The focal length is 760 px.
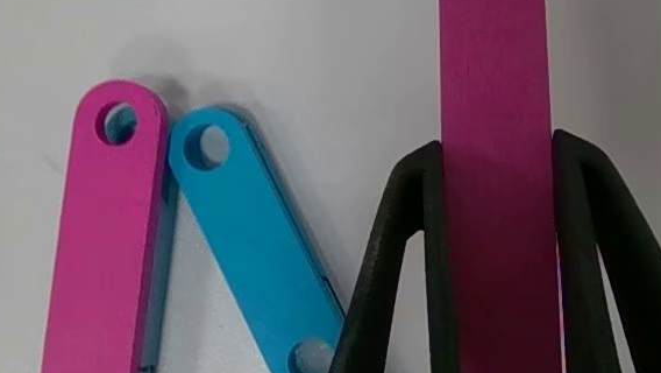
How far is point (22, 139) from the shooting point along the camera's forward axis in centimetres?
18.7

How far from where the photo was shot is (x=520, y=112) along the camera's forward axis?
12.2cm

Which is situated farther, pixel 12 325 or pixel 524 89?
pixel 12 325

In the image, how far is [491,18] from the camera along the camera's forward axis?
0.412 feet

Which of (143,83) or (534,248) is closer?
(534,248)

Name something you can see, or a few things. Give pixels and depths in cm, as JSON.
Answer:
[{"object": "grounded pink strip", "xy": [94, 326], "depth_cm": 16.6}]

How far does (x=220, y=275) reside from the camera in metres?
0.172

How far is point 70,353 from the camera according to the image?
16.7cm

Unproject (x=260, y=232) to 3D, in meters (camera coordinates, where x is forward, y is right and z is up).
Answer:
(0.164, -0.014, -0.010)

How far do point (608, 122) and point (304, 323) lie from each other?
0.251 feet

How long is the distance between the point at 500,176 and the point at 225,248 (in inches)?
2.67

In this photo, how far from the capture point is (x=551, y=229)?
0.387ft

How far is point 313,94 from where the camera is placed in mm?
171

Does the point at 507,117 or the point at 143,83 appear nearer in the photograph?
the point at 507,117

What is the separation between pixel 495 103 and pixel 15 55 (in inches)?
4.75

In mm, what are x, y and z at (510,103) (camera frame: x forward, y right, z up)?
(123, 30, 14)

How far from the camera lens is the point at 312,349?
0.164 m

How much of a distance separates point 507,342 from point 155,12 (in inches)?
4.47
